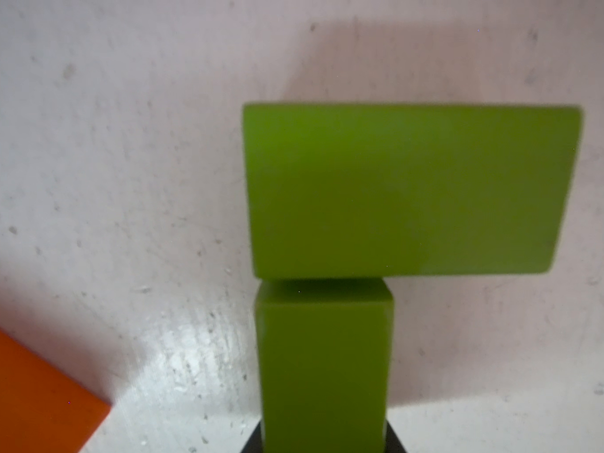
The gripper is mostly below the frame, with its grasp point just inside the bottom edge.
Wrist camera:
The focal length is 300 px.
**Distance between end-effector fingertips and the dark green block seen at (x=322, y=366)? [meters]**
0.041m

